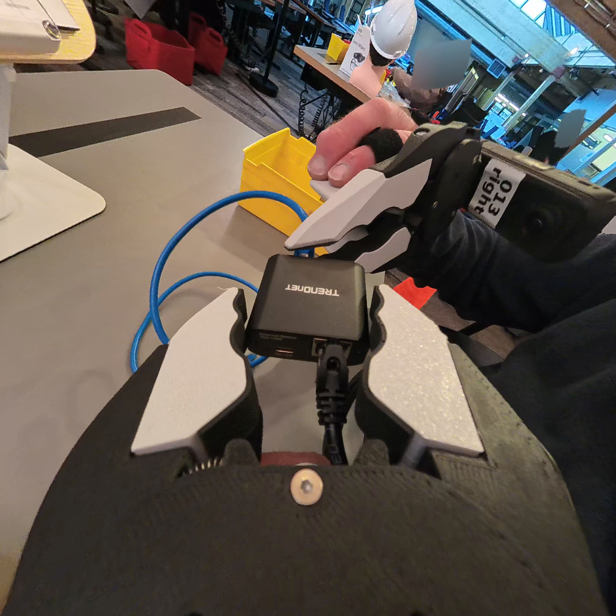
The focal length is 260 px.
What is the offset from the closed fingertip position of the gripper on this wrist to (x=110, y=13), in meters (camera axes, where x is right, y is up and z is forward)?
(-1.903, 2.827, 2.348)

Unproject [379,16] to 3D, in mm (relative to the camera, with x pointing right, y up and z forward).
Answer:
(338, 1380, 1223)

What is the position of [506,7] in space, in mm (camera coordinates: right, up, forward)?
(3624, 5478, 4712)

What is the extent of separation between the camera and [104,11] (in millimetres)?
2451

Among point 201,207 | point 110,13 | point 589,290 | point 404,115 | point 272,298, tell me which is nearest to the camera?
point 272,298

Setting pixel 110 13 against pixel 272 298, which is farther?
pixel 110 13

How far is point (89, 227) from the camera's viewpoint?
1.097 feet

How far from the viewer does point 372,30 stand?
4.146 ft

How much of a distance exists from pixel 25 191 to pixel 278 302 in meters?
0.421

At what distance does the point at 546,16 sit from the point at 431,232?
8.013 m

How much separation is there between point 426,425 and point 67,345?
326mm

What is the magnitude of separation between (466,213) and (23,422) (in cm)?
67.1

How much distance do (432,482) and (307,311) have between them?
0.075 metres

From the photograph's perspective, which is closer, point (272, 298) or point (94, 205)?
point (272, 298)

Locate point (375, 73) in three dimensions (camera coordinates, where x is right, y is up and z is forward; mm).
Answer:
(369, 1275, 1404)

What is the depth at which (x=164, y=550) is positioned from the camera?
0.136 ft

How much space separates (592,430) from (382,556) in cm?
32.5

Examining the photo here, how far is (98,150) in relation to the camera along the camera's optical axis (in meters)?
0.421

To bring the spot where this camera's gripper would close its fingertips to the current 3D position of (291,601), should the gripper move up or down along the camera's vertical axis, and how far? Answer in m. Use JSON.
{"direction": "down", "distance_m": 0.052}

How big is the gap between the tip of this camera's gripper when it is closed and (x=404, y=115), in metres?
0.160

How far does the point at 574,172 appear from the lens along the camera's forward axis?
4515 mm

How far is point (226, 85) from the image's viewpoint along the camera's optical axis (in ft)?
9.036

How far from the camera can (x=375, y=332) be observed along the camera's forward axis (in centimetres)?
10.1

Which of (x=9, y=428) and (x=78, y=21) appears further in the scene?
(x=78, y=21)

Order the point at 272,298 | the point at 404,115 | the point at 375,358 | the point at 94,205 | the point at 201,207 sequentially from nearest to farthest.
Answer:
the point at 375,358, the point at 272,298, the point at 404,115, the point at 94,205, the point at 201,207

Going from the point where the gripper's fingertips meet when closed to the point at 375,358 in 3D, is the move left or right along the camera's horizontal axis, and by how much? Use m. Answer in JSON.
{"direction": "right", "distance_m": 0.021}

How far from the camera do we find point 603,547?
0.197 m
